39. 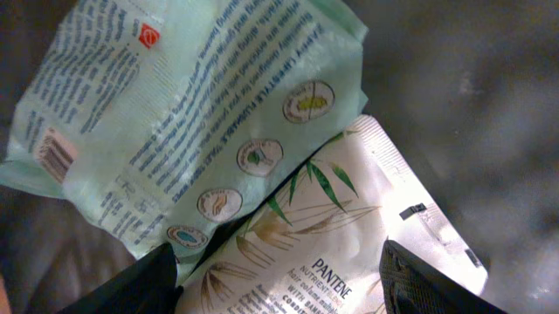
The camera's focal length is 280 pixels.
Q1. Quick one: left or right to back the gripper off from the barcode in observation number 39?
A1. right

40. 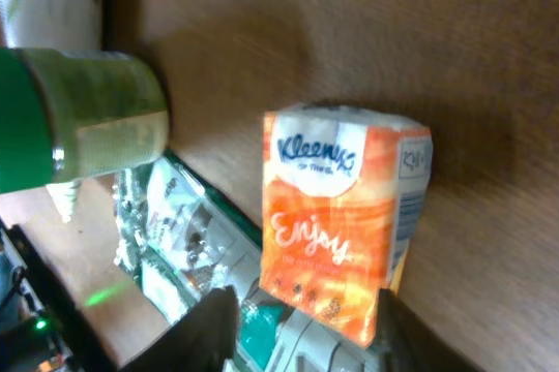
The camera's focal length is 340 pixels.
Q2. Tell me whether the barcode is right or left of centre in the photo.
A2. right

